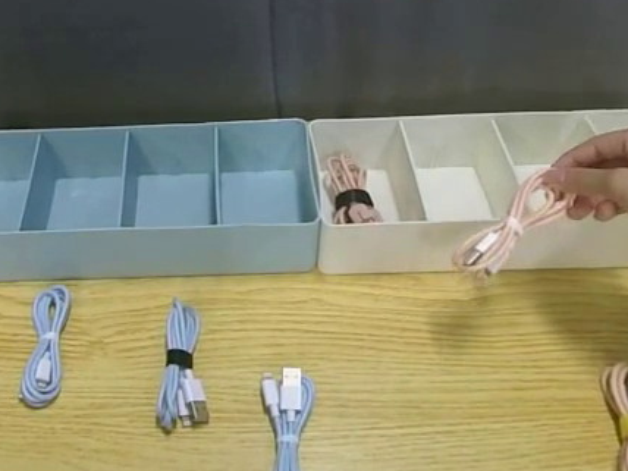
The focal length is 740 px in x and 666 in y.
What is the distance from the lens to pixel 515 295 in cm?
56.7

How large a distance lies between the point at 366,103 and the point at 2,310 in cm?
35.9

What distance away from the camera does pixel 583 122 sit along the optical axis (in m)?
0.60

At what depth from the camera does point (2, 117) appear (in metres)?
0.62

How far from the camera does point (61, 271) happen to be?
54.2 centimetres

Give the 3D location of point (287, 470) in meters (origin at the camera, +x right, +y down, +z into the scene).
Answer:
(-0.018, 0.150, 0.464)

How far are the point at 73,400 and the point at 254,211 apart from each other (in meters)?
0.20

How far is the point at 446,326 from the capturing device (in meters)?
0.55

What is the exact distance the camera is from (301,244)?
54.8 centimetres

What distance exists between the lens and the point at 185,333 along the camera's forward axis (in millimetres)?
509

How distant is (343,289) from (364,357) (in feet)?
0.20

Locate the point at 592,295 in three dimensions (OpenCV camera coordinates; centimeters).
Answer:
(19.3, 4.3, 57.0)

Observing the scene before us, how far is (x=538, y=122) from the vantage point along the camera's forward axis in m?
0.60

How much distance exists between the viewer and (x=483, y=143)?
61.4 centimetres

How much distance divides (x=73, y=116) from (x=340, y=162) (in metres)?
0.24

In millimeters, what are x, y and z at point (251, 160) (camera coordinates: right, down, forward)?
(-53, -70, 618)
